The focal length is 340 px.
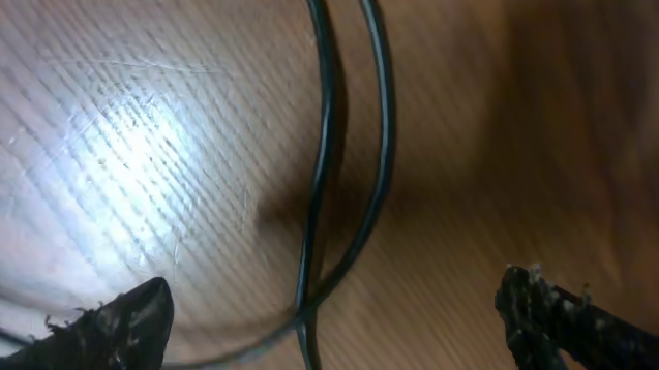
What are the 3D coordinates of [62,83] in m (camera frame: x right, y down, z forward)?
(-0.094, -0.036, 0.116)

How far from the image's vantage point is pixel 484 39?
11.9 cm

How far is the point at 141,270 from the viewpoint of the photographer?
5.33 inches

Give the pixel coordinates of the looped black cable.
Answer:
(328, 102)

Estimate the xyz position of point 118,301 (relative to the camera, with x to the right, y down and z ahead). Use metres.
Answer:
(-0.047, 0.026, 0.074)

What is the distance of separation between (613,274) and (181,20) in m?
0.20

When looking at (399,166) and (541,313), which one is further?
(399,166)

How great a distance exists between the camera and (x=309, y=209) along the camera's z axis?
5.20 inches

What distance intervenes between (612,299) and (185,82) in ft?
0.66

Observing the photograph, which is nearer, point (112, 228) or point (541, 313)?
point (541, 313)

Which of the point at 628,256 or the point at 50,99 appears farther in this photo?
the point at 628,256

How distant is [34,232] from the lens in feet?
0.42

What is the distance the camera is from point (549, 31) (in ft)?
0.39

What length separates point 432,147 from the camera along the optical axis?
0.421 ft

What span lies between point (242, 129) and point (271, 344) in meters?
0.09

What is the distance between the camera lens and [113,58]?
11.5 cm

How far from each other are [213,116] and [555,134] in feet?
0.42

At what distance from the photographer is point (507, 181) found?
133 mm
